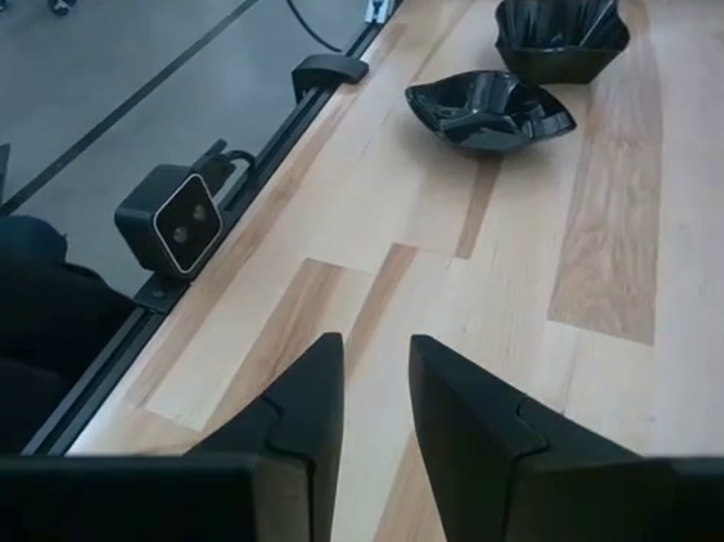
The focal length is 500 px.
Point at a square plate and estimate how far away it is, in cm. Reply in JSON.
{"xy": [559, 34], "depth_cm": 38.1}
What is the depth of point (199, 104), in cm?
205.9
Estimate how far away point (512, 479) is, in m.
0.059
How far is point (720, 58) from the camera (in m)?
0.366
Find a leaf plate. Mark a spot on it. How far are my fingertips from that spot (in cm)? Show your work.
Where the fingertips would meet: at (376, 356), depth ≈ 10.9 cm
Leaf plate: at (490, 109), depth ≈ 33.1 cm
Forward = object depth - fingertip depth = 33.1 - 10.9 = 22.2 cm
Right of the fingertips ≈ 9.8 cm
Down from the fingertips ≈ -12.7 cm
Distance = √(forward² + right² + down²) = √(22.2² + 9.8² + (-12.7)²) = 27.4 cm
